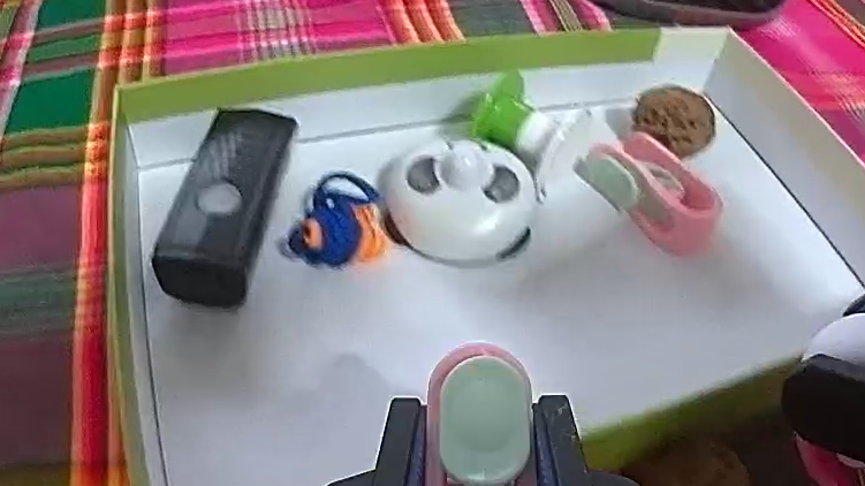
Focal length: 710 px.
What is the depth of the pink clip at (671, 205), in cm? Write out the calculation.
Actual span ≈ 4.9 cm
Edge pixels: (602, 144), (710, 239)
Apparent span = sqrt((710 - 602)^2 + (239 - 144)^2) = 144 px
Depth = focal length * actual span / apparent span = 710 * 4.9 / 144 = 24.2 cm
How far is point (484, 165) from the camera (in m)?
0.215
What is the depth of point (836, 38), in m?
0.380
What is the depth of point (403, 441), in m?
0.105
